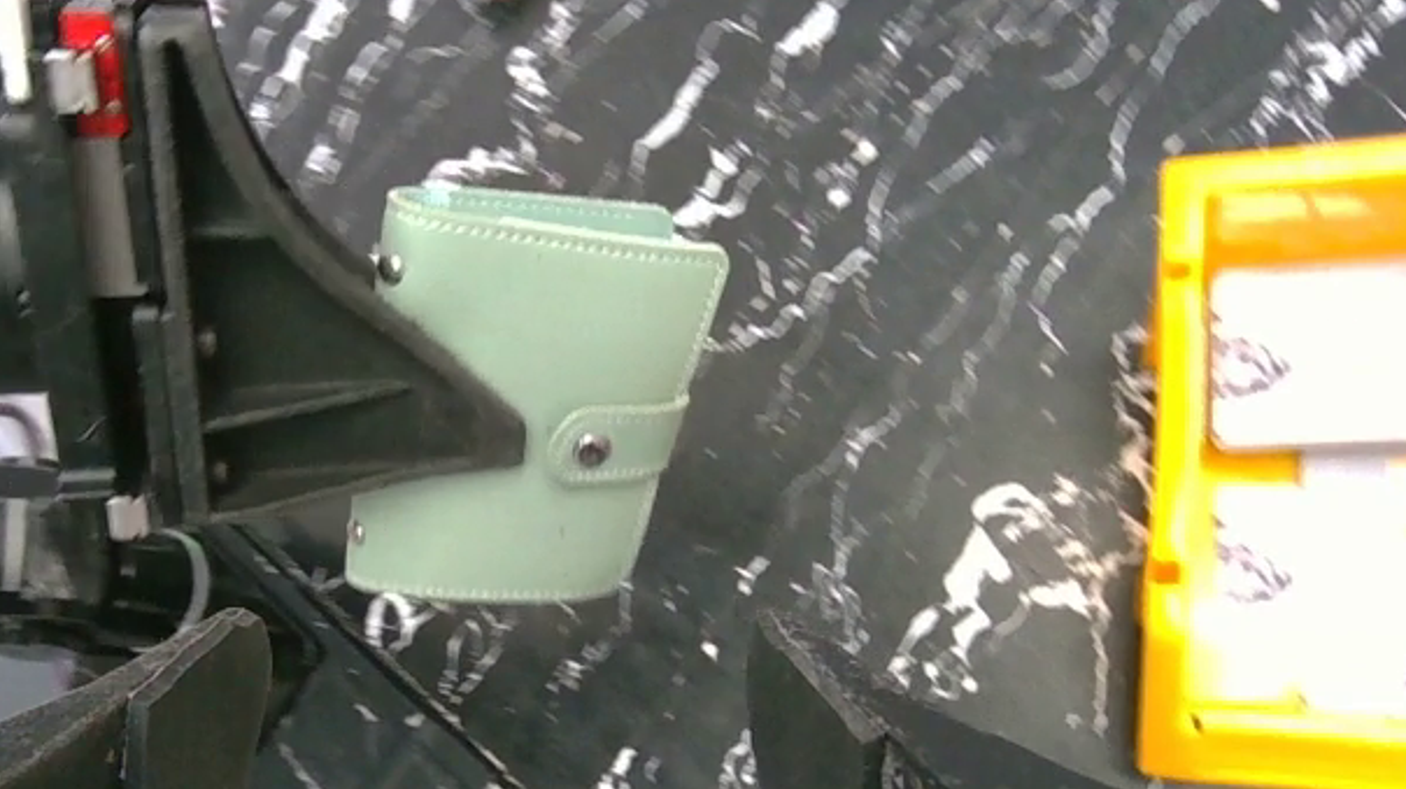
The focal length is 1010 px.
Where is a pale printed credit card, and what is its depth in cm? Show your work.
Pixel: (1369, 354)
Edges: (1371, 263), (1378, 445)
Size in the image = sqrt((1378 - 1371)**2 + (445 - 263)**2) = 182 px
Real size ~ 5.8 cm
Distance = focal length * real size / size in the image = 1010 * 5.8 / 182 = 32.2 cm
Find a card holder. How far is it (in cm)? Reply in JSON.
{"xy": [562, 289], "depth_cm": 23.0}
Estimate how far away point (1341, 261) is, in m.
0.315
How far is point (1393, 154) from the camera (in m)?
0.271
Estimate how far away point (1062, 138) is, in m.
0.388
